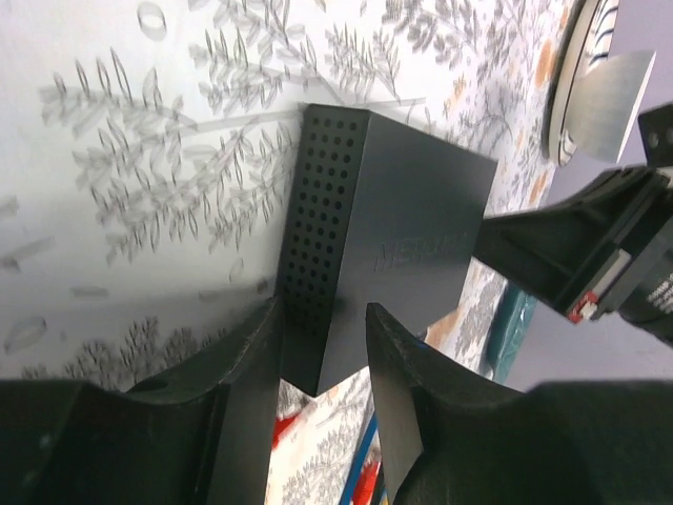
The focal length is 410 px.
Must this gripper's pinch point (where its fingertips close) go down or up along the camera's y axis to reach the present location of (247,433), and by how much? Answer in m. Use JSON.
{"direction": "down", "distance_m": 0.017}

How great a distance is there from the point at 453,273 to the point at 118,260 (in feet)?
0.619

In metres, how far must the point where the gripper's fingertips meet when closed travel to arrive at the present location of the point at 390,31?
0.112

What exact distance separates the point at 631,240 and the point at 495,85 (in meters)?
0.131

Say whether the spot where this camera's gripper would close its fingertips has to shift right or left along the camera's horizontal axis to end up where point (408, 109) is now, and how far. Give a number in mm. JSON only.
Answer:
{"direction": "right", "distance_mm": 39}

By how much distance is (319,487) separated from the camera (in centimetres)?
24.2

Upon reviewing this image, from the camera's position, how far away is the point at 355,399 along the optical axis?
247 mm

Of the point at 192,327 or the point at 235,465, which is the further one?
the point at 192,327

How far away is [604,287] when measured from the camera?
24.0cm

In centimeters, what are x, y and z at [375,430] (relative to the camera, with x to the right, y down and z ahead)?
(3.3, 12.1, 28.5)

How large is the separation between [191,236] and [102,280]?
26mm

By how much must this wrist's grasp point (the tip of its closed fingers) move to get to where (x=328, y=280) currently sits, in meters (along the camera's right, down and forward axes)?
(0.002, -0.010, -0.011)

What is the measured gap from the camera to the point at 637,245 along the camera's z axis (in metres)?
0.240

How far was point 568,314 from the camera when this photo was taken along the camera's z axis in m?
0.246

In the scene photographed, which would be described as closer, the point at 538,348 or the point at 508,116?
the point at 508,116

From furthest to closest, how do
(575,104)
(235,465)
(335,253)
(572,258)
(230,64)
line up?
(575,104) > (572,258) > (335,253) > (230,64) > (235,465)

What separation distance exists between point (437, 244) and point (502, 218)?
0.286 feet

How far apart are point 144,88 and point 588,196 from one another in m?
0.263

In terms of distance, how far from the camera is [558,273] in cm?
26.0

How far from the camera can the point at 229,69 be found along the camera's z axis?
0.361 ft

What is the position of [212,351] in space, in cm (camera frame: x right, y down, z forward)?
(-2.6, 2.1, 9.2)

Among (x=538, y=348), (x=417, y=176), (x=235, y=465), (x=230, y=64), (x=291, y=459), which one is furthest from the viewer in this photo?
(x=538, y=348)

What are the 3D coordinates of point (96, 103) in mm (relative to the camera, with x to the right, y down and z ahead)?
(-49, -32, 86)

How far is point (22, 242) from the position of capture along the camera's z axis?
8.3 cm

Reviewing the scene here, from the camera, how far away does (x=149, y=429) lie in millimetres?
45
